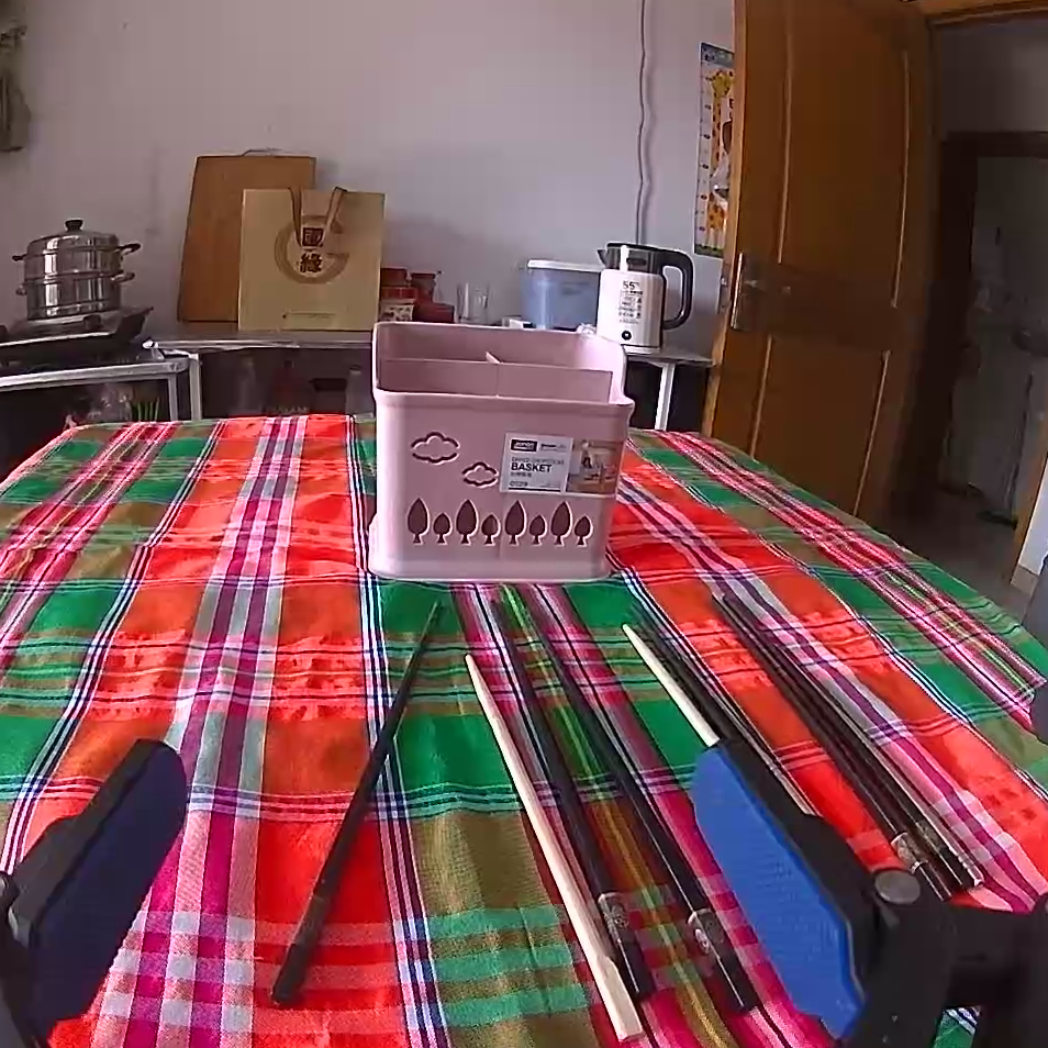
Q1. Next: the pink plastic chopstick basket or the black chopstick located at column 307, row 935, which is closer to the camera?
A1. the black chopstick

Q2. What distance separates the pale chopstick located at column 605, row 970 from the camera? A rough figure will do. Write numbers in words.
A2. seventeen centimetres

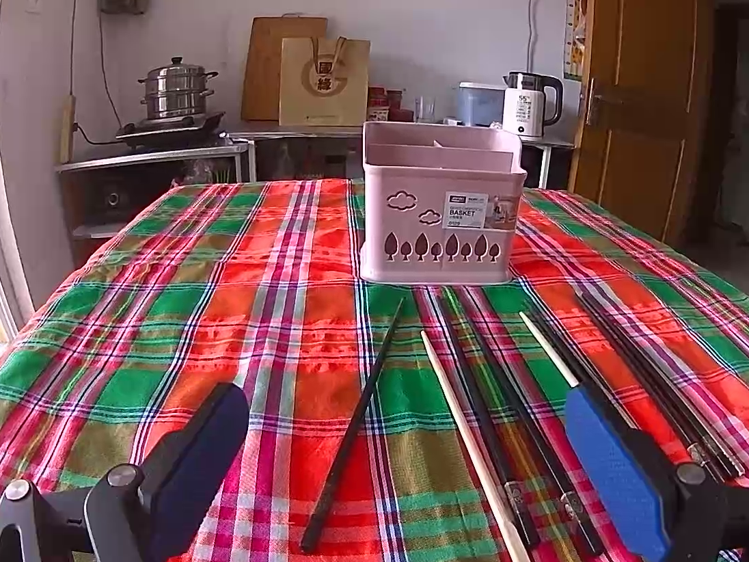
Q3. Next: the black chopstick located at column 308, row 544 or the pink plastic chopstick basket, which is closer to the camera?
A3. the black chopstick

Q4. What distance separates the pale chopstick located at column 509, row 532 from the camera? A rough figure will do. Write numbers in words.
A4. sixteen centimetres

